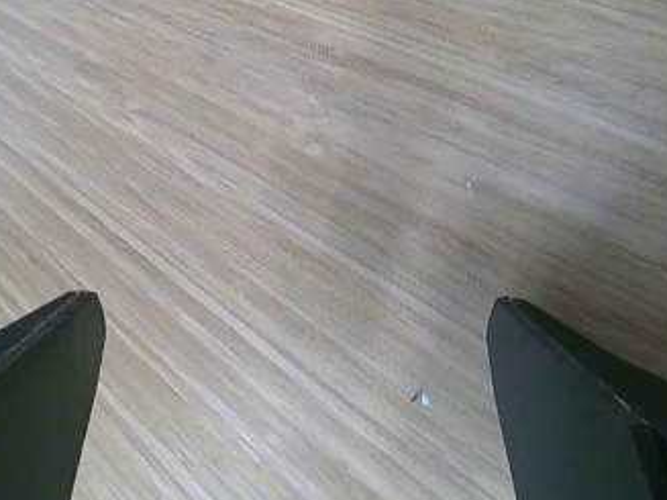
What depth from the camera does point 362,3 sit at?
169 mm

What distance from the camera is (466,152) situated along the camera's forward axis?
0.510 ft

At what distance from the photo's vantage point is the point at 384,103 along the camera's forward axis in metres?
0.169

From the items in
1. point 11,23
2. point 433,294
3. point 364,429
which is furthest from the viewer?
point 11,23

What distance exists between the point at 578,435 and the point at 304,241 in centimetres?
9.9

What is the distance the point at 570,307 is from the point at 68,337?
87mm

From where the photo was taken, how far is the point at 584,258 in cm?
14.1

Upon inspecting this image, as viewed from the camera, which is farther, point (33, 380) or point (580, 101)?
point (580, 101)

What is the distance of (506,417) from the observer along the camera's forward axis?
5.62 inches

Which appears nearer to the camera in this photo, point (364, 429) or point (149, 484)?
point (364, 429)

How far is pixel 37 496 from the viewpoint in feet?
0.383

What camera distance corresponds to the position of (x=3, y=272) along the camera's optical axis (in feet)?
1.077

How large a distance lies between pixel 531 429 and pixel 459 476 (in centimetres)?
4.6

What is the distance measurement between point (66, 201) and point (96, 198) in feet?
0.074

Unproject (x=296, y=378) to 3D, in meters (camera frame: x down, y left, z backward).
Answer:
(0.032, 0.009, -0.202)

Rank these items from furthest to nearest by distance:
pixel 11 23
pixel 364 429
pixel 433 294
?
pixel 11 23
pixel 364 429
pixel 433 294

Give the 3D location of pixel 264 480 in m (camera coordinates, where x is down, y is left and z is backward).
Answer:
(0.062, 0.019, -0.217)

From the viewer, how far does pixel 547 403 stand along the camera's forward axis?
0.391ft

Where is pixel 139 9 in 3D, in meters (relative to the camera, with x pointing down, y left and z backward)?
(-0.071, 0.057, -0.230)

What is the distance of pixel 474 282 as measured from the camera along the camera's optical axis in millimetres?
159

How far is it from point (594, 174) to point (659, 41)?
0.078 ft

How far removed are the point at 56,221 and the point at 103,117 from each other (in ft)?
0.178
